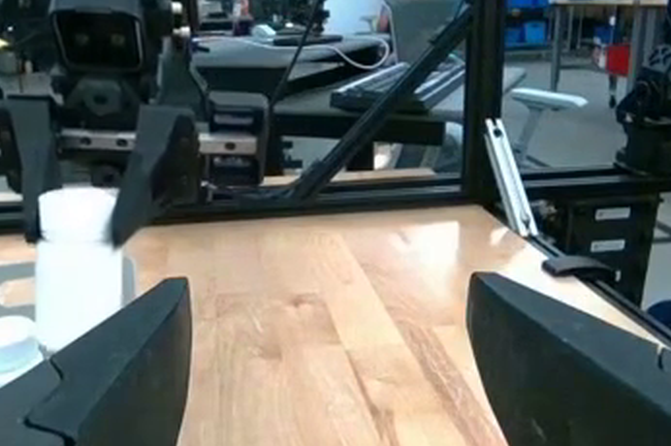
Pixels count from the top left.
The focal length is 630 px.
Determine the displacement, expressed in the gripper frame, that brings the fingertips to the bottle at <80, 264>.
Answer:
Left by 9.6 cm, then down by 7.5 cm, then forward by 15.7 cm
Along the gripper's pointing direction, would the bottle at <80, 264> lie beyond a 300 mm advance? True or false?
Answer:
False
